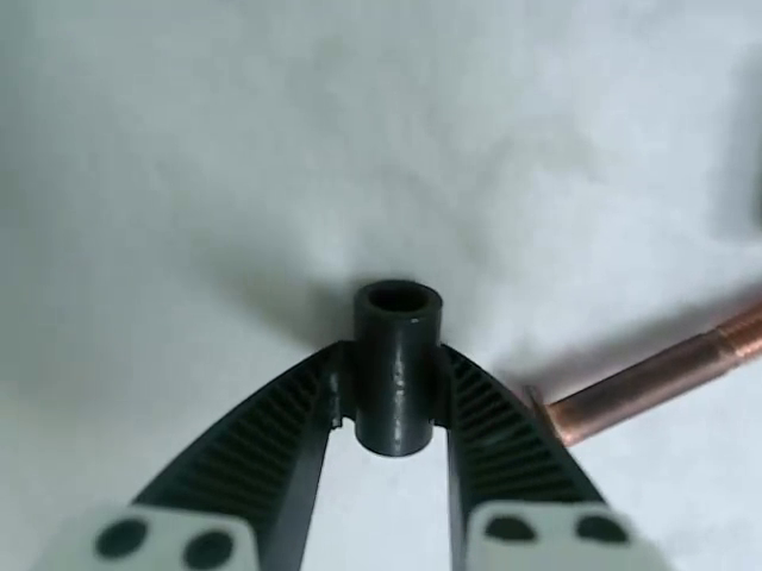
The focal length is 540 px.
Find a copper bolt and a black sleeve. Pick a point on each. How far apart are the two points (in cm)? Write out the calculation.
Copper bolt: pixel (649, 381), depth: about 10.8 cm
Black sleeve: pixel (399, 358), depth: about 10.8 cm
Difference in the image plane: about 5.0 cm
Depth difference = 10.8 - 10.8 = 0.0 cm
Straight-line distance = sqrt(difference in the image plane^2 + depth difference^2) = sqrt(5.0^2 + 0.0^2) = 5.0 cm
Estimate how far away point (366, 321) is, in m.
0.11
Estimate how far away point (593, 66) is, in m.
0.09
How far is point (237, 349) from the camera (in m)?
0.12
